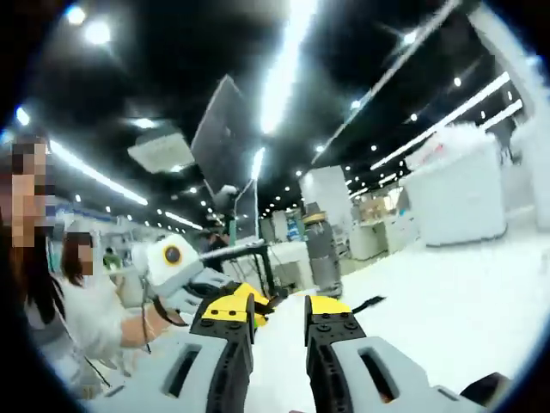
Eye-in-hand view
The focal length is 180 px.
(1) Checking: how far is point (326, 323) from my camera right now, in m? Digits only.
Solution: 0.069
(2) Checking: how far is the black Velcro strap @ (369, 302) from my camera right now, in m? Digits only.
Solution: 0.319
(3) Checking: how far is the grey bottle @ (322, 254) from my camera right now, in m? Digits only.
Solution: 0.412
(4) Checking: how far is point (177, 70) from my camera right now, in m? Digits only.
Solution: 1.427
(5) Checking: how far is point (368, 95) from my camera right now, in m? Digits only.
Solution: 2.435
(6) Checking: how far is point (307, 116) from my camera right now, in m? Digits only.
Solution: 3.183
